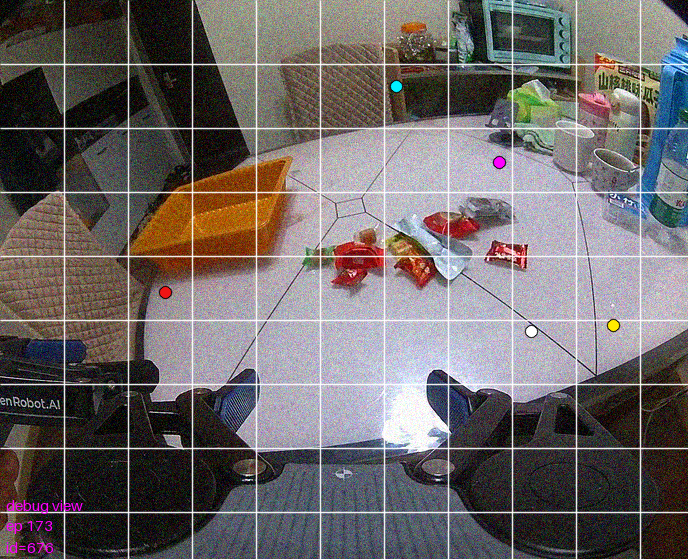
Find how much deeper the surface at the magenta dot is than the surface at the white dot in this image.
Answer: 23.3 cm
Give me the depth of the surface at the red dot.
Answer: 47.6 cm
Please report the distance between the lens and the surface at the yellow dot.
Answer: 27.7 cm
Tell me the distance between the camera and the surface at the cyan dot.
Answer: 104.1 cm
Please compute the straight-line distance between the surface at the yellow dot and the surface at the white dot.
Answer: 11.7 cm
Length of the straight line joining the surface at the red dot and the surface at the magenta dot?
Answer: 65.5 cm
